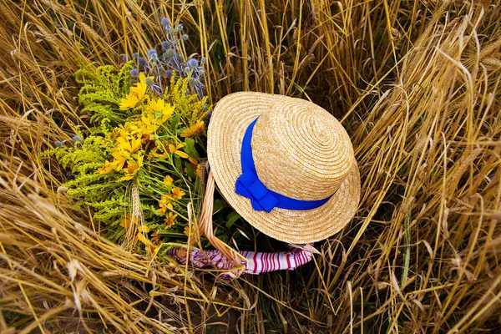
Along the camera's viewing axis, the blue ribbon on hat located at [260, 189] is 1035 mm out.
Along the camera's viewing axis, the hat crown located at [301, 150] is 995 mm out.
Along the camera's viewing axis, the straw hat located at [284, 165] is 995 mm out.
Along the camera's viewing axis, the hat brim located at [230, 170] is 1055 mm out.
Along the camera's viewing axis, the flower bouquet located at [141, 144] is 1054 mm out.
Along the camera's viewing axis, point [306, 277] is 1256 mm out.
